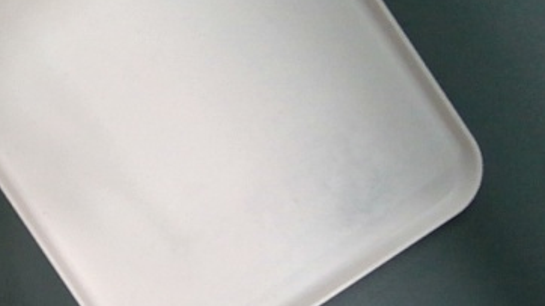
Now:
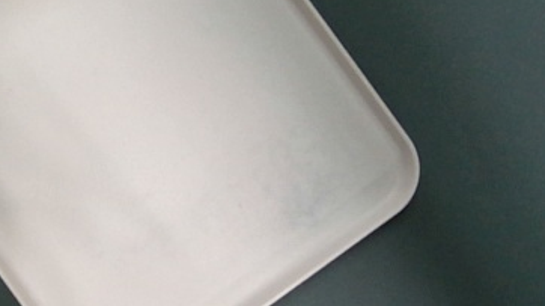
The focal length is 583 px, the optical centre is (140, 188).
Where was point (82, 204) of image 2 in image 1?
[136, 193]
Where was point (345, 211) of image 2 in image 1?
[403, 210]
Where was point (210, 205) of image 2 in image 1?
[266, 199]
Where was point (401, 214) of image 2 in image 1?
[461, 215]
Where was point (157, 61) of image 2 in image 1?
[218, 50]
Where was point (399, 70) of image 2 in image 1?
[465, 67]
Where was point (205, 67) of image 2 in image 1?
[267, 58]
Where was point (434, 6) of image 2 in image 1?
[503, 3]
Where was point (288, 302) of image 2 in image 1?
[341, 299]
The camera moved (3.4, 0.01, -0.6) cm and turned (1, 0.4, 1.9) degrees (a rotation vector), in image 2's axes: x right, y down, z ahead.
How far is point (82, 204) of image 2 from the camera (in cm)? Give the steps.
In image 1: (136, 193)
Lens distortion: small
Without the rotation = (136, 193) rotated by (-1, -0.4, -1.9) degrees = (132, 203)
Parallax in x = 132 − 82 = 50 px
Pixels from centre = 132 − 140 = -8 px
Depth = (focal length × move right − pixels from centre × move ahead) ÷ parallax = (583 × 3.4 − (-8) × (-0.6)) ÷ 50 = (1982.2 − 4.8) ÷ 50 = 1977.4 ÷ 50 = 39.5 cm
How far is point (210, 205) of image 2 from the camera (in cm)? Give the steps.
In image 1: (266, 199)
Lens distortion: small
Without the rotation = (266, 199) rotated by (-1, -0.4, -1.9) degrees = (262, 205)
Parallax in x = 262 − 210 = 52 px
Pixels from centre = 262 − 140 = 122 px
Depth = (focal length × move right − pixels from centre × move ahead) ÷ parallax = (583 × 3.4 − 122 × (-0.6)) ÷ 52 = (1982.2 − (-73.2)) ÷ 52 = 2055.4 ÷ 52 = 39.5 cm
